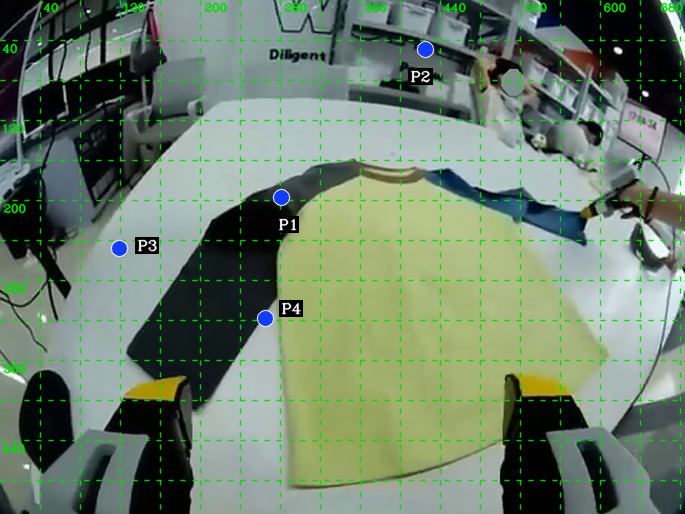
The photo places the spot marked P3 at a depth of 24.8 cm.
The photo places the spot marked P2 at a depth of 212.4 cm.
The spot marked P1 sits 26.6 cm from the camera.
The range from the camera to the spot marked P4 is 21.7 cm.
